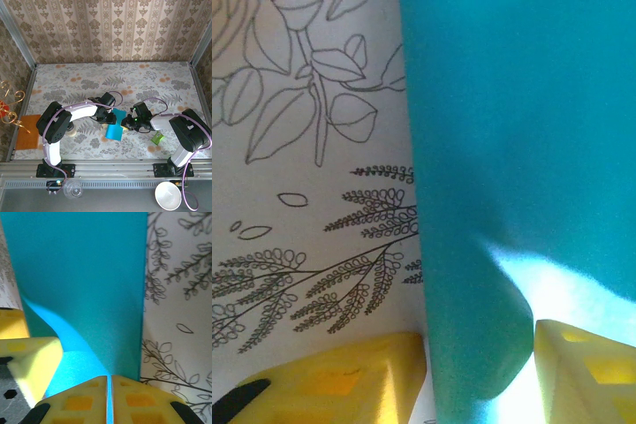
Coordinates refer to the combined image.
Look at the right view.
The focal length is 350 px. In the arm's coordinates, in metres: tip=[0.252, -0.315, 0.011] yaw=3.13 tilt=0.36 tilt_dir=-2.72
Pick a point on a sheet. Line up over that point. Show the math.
Sheet: at (561, 159)
Going straight down, the gripper lands at: (473, 338)
Offset right in the image ≈ 0.021 m
Offset up in the image ≈ 0.048 m
Image right, in the arm's axes = (cos(yaw), sin(yaw)) = (cos(3.13), sin(3.13)) = (-1.000, 0.012)
Image up, in the arm's axes = (-sin(yaw), cos(yaw)) = (-0.012, -1.000)
Move = offset right × image right + offset up × image up = 0.021 × (-1.000, 0.012) + 0.048 × (-0.012, -1.000) = (-0.022, -0.048) m
New position = tip + move = (0.252, -0.315) + (-0.022, -0.048) = (0.230, -0.363) m
Length of the move = √((-0.022)² + (-0.048)²) = 0.053 m
Already lined up (within 0.02 m)? 0.053 ≥ 0.02, so no
